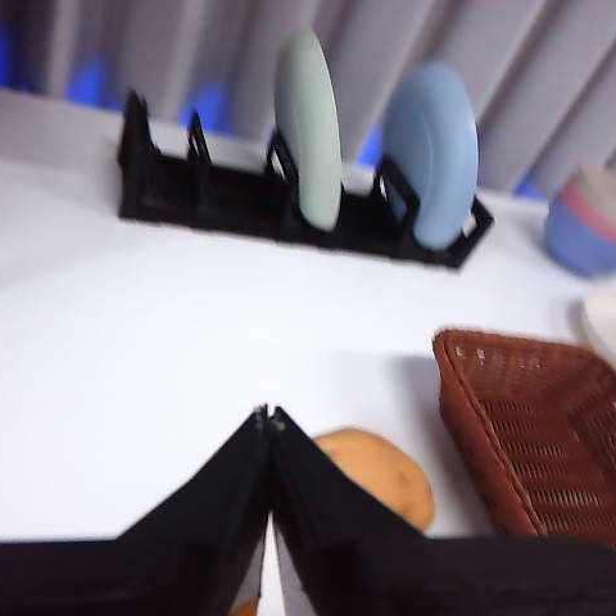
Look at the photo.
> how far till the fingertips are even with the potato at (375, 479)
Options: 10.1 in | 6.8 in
6.8 in
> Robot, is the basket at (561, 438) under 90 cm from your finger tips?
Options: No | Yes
Yes
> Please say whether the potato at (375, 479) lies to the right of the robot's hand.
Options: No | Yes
Yes
